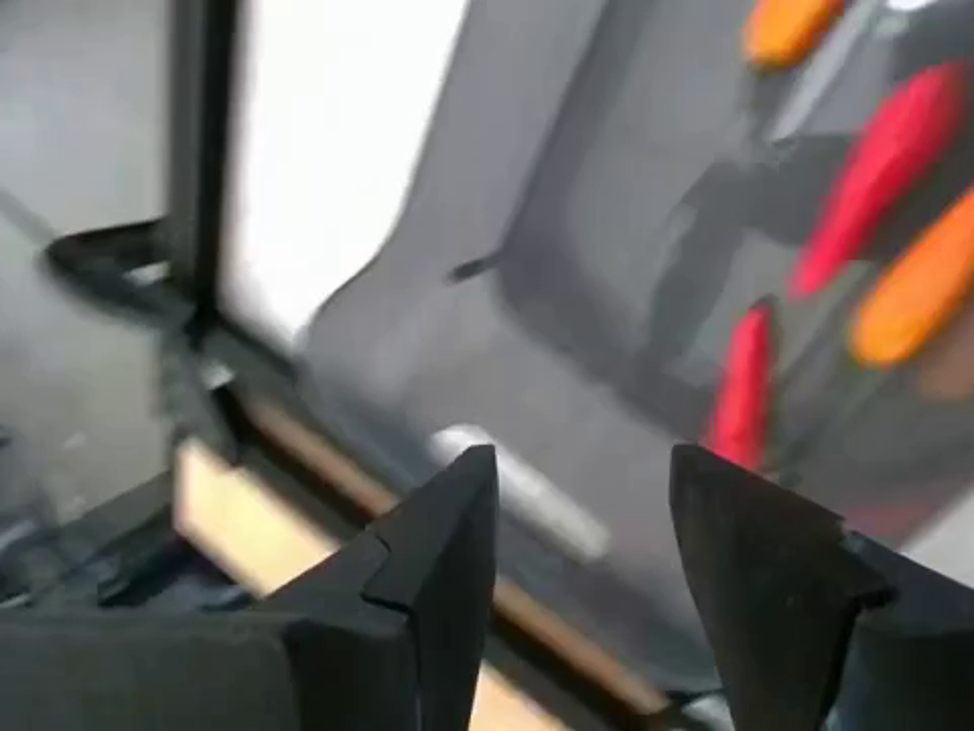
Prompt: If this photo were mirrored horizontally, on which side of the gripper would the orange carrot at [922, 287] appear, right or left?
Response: left

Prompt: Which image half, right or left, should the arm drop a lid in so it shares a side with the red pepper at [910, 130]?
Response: right

